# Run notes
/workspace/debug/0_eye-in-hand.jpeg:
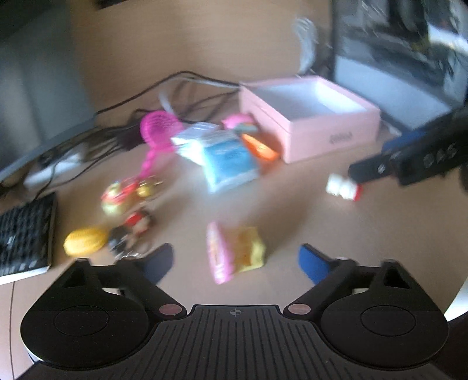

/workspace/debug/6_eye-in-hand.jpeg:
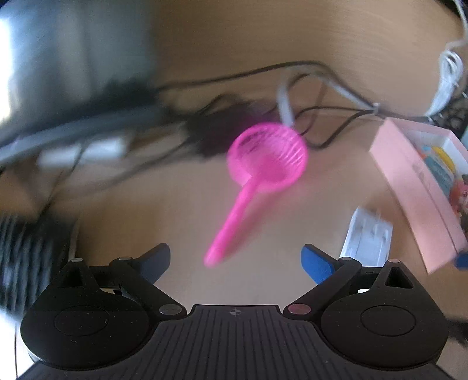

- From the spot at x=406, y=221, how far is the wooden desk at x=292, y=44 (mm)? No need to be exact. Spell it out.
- two hundred eighty-three millimetres
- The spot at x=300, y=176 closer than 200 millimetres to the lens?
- no
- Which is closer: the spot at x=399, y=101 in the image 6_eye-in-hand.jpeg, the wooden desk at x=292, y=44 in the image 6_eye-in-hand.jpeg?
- the wooden desk at x=292, y=44 in the image 6_eye-in-hand.jpeg
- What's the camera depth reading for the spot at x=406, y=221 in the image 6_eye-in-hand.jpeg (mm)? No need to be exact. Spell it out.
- two hundred seven millimetres
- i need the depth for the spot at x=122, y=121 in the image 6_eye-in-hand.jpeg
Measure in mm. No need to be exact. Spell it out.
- one hundred seventy millimetres
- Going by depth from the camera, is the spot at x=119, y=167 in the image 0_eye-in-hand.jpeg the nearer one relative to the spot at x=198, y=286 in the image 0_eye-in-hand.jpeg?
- no
